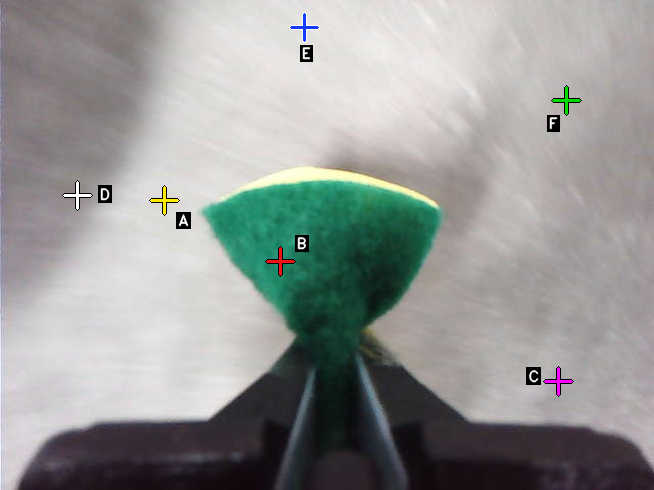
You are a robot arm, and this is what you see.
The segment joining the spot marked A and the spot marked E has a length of 84 millimeters.
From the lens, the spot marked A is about 177 millimeters away.
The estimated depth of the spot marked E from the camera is 173 millimeters.
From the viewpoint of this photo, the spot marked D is 180 millimeters away.
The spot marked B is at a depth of 109 millimeters.
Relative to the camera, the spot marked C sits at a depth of 157 millimeters.
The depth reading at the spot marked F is 161 millimeters.
